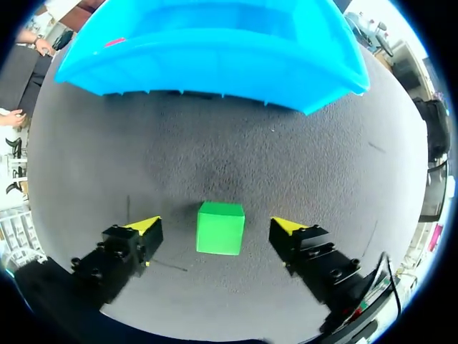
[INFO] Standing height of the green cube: 3.0 cm.
